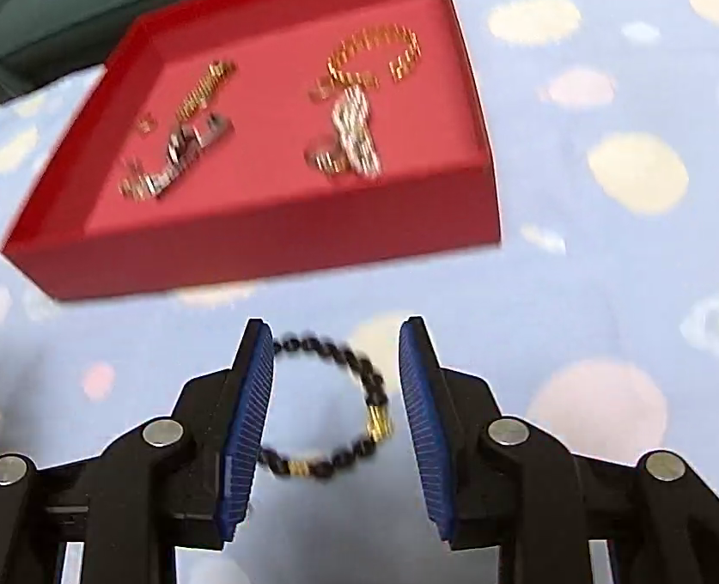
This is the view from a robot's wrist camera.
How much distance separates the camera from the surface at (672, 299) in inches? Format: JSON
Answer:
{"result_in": 6.8}
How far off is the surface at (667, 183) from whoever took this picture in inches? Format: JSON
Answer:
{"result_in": 7.8}
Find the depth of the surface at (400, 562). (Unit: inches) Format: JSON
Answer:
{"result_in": 6.1}
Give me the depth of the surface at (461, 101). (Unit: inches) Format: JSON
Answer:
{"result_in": 10.3}
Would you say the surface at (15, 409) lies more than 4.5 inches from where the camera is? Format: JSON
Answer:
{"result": true}
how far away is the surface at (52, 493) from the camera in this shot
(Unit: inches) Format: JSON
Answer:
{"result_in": 2.7}
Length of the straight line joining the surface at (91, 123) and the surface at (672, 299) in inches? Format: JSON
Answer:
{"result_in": 13.3}
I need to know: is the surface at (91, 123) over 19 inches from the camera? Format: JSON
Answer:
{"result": false}
